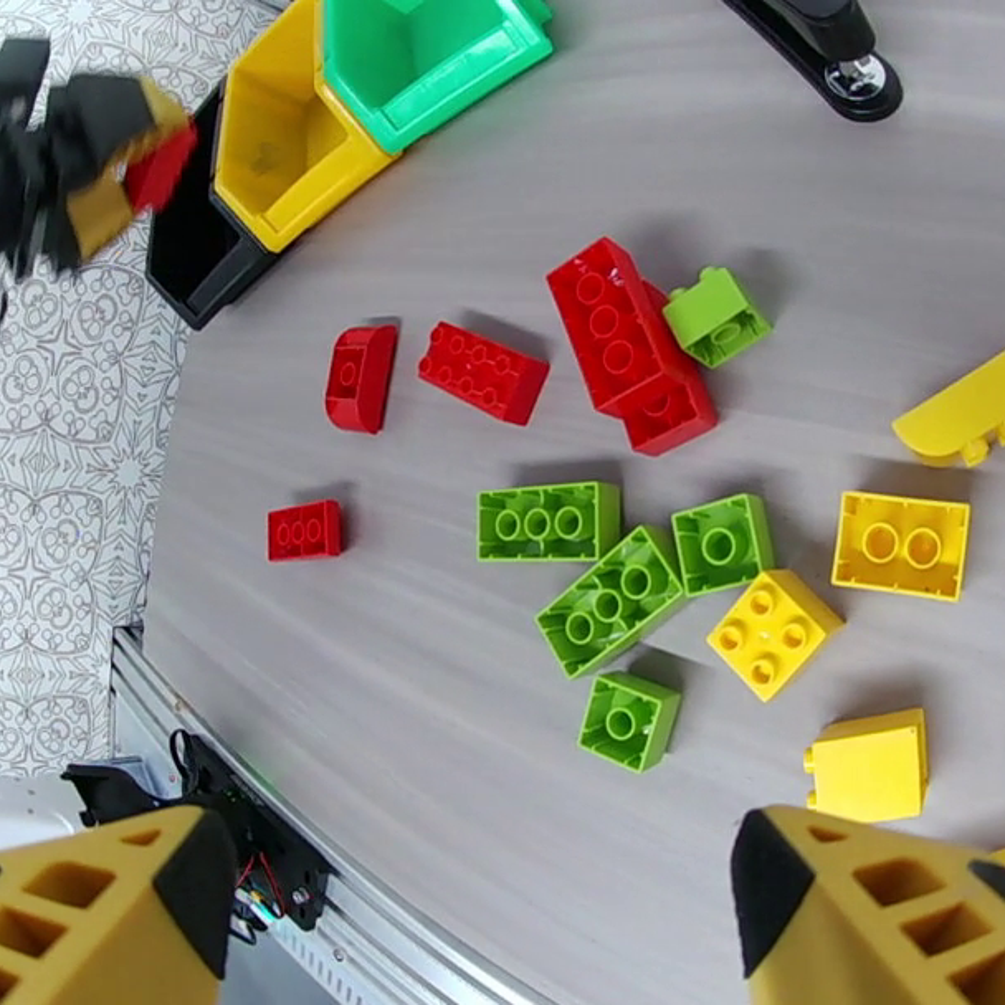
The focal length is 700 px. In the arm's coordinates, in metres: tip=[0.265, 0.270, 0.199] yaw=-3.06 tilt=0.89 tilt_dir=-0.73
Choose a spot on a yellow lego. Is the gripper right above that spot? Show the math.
Yellow lego: pixel (777, 625)
Where the gripper would land: (833, 685)
Gap right in the image ≈ -0.011 m
Gap up in the image ≈ 0.026 m
Image right, in the arm's axes = (cos(yaw), sin(yaw)) = (cos(-3.06), sin(-3.06)) = (-0.997, -0.082)
Image up, in the arm's axes = (-sin(yaw), cos(yaw)) = (0.082, -0.997)
Move = gap right * image right + gap up * image up = -0.011 * (-0.997, -0.082) + 0.026 * (0.082, -0.997) = (0.013, -0.025) m
Target = tip + move = (0.265, 0.270) + (0.013, -0.025) = (0.278, 0.245) m
Distance to move = sqrt(0.013^2 + (-0.025)^2) = 0.028 m
Lined up (within 0.02 m)? 0.028 >= 0.02, so no
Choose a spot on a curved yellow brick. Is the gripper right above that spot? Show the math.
Curved yellow brick: pixel (987, 402)
Where the gripper would land: (833, 685)
Gap right in the image ≈ 0.068 m
Gap up in the image ≈ 0.092 m
Image right, in the arm's axes = (cos(yaw), sin(yaw)) = (cos(-3.06), sin(-3.06)) = (-0.997, -0.082)
Image up, in the arm's axes = (-sin(yaw), cos(yaw)) = (0.082, -0.997)
Move = gap right * image right + gap up * image up = 0.068 * (-0.997, -0.082) + 0.092 * (0.082, -0.997) = (-0.060, -0.097) m
Target = tip + move = (0.265, 0.270) + (-0.060, -0.097) = (0.205, 0.173) m
Distance to move = sqrt((-0.060)^2 + (-0.097)^2) = 0.114 m
Lined up (within 0.02 m)? 0.114 >= 0.02, so no
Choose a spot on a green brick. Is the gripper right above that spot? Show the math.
Green brick: pixel (538, 521)
Where the gripper would land: (833, 685)
Gap right in the image ≈ -0.123 m
Gap up in the image ≈ 0.070 m
Image right, in the arm's axes = (cos(yaw), sin(yaw)) = (cos(-3.06), sin(-3.06)) = (-0.997, -0.082)
Image up, in the arm's axes = (-sin(yaw), cos(yaw)) = (0.082, -0.997)
Move = gap right * image right + gap up * image up = -0.123 * (-0.997, -0.082) + 0.070 * (0.082, -0.997) = (0.128, -0.060) m
Target = tip + move = (0.265, 0.270) + (0.128, -0.060) = (0.393, 0.210) m
Distance to move = sqrt(0.128^2 + (-0.060)^2) = 0.141 m
Lined up (within 0.02 m)? 0.141 >= 0.02, so no
